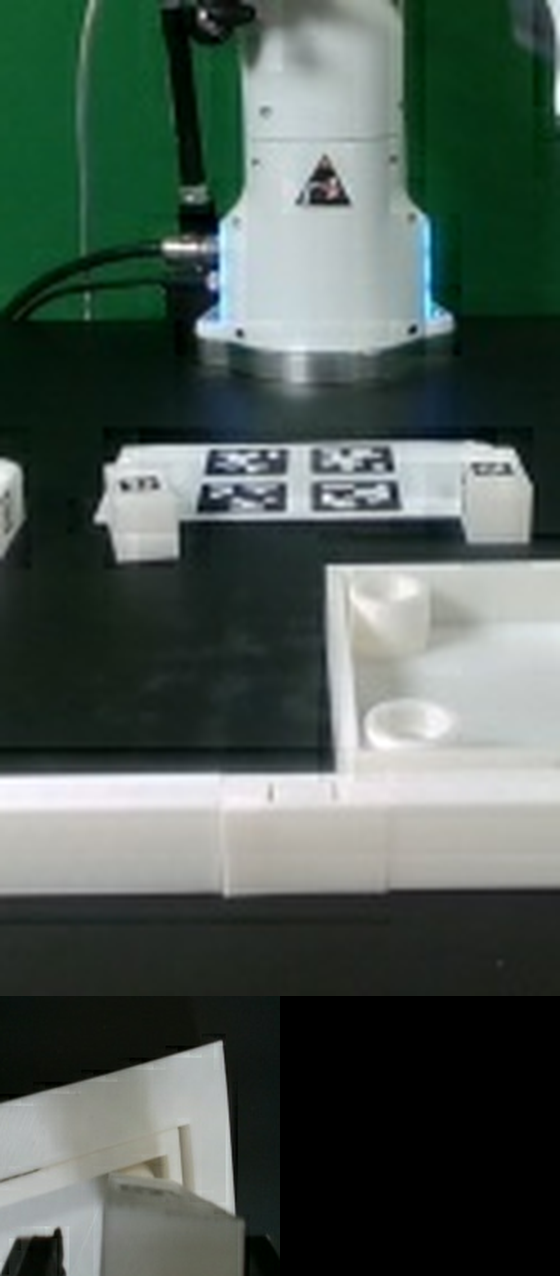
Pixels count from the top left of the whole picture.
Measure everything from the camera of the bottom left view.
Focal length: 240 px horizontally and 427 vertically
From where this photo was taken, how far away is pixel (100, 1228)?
Approx. 14.5 centimeters
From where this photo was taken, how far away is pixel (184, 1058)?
Approx. 11.8 centimeters
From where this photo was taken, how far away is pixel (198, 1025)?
Approx. 14.4 centimeters
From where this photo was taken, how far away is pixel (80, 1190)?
Approx. 14.2 centimeters
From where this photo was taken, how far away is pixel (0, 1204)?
Approx. 11.2 centimeters
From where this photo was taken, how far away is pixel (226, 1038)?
Approx. 14.7 centimeters
